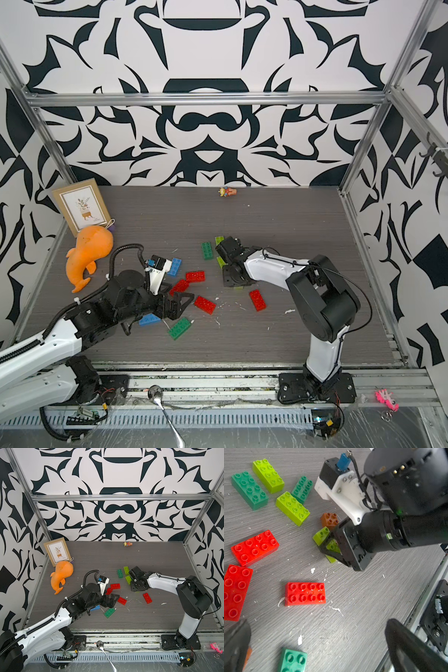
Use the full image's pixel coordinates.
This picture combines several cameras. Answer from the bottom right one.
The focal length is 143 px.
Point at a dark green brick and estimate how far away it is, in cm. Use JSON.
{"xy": [292, 664], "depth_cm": 18.1}
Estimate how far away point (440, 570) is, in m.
0.475
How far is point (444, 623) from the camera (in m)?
0.353
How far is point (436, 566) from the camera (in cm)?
47.2
